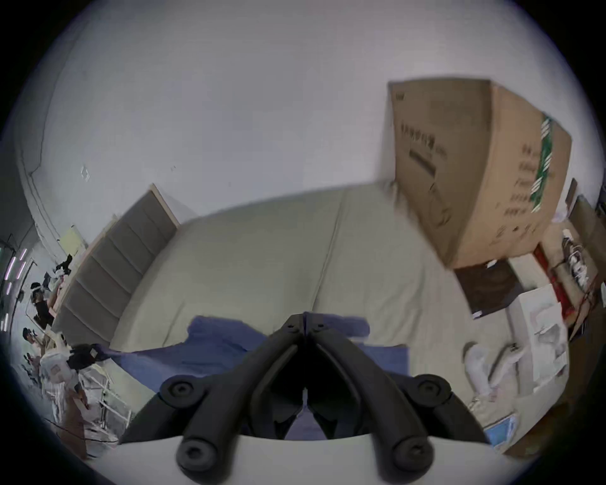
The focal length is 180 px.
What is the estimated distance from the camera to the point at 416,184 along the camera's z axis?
1.888 feet

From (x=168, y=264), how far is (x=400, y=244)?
1065 millimetres

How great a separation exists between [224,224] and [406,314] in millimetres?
890

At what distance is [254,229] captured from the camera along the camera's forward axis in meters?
0.79

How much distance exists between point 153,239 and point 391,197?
1422 millimetres

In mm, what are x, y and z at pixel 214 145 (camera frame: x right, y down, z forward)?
(-467, -514, 782)

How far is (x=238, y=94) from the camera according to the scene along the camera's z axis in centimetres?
60.4

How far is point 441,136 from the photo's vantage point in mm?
323

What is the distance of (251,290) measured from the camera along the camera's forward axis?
53.7 cm

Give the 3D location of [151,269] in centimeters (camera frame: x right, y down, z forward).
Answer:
(-88.8, 15.5, 79.9)

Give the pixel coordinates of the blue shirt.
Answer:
(213, 349)

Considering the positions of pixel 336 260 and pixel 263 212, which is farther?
pixel 263 212

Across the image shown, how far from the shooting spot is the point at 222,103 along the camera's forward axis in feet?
2.06

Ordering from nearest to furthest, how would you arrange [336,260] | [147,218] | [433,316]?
[433,316], [336,260], [147,218]

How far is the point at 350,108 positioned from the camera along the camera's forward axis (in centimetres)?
63.2

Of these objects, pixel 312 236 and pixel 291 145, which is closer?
pixel 312 236

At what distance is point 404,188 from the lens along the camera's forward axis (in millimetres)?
706

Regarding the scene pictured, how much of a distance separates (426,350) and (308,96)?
96.9 centimetres
